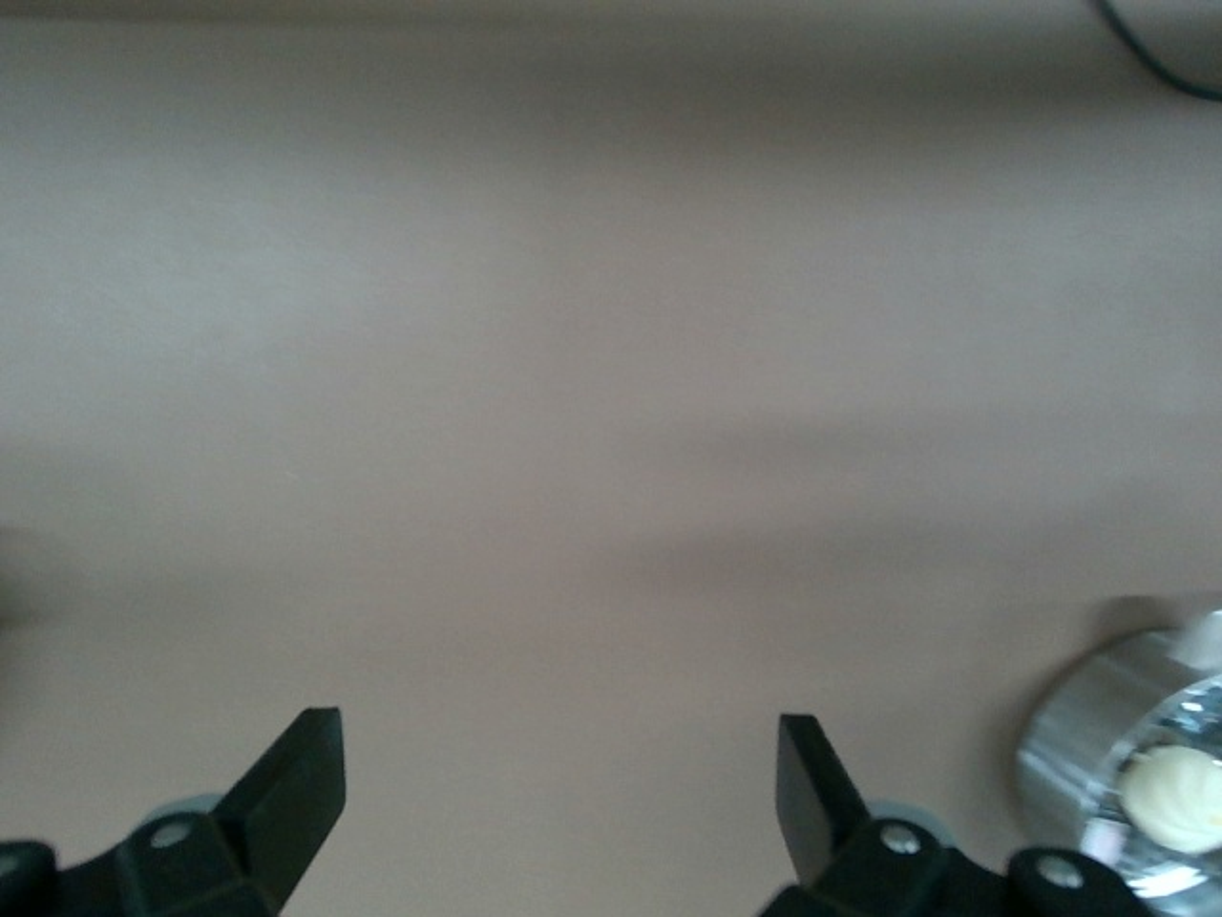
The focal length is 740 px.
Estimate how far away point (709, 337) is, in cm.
51.4
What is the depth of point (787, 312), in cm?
51.6
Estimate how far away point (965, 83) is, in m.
0.503
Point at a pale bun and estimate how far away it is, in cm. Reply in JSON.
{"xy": [1167, 797], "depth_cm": 56.3}
